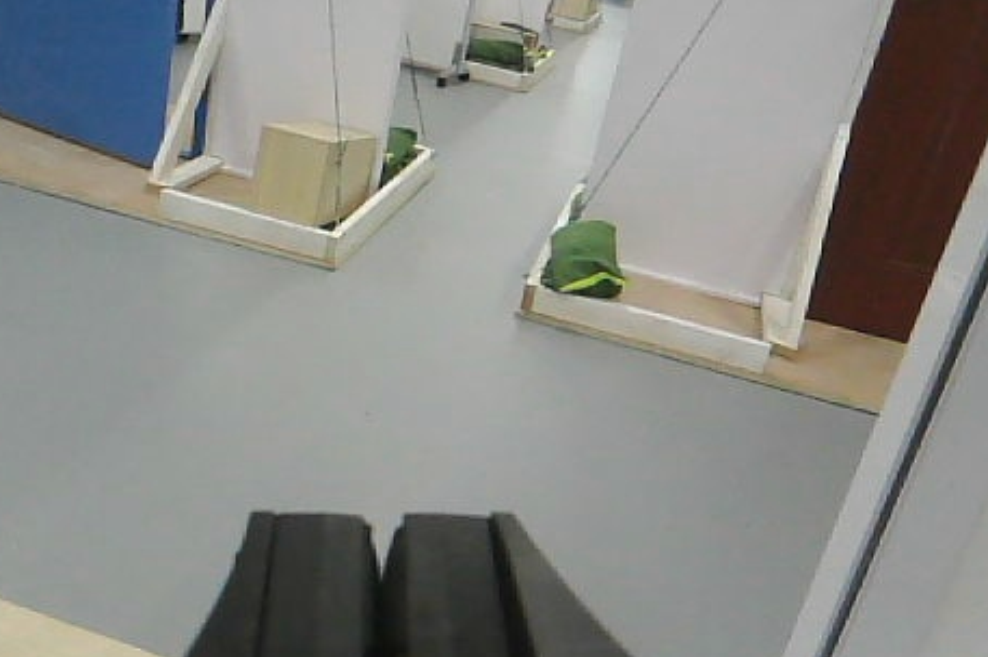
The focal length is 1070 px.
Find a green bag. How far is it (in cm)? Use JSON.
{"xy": [582, 266], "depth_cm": 272.6}
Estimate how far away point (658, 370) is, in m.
2.58
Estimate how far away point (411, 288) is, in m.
2.80
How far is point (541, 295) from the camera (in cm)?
274.7
